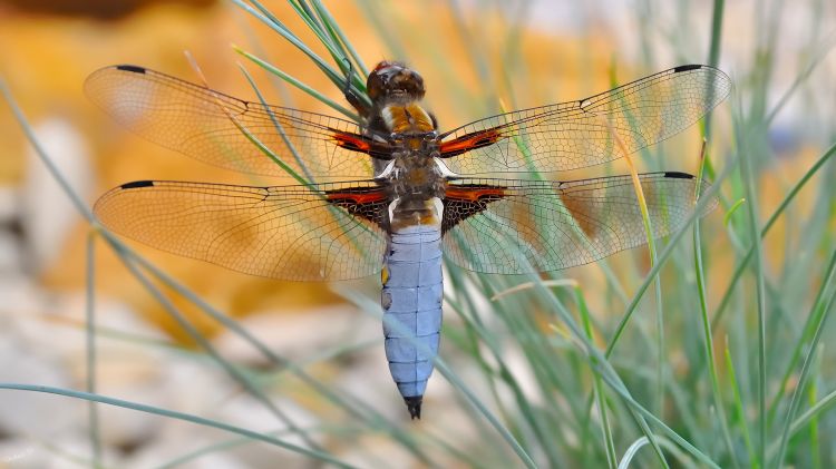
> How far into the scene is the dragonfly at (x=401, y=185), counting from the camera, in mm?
145
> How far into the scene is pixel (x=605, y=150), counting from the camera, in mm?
151
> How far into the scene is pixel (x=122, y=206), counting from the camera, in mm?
149
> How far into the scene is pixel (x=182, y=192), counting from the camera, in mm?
151
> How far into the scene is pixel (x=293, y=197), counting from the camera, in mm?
150
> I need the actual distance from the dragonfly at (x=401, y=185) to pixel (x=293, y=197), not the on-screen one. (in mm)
13
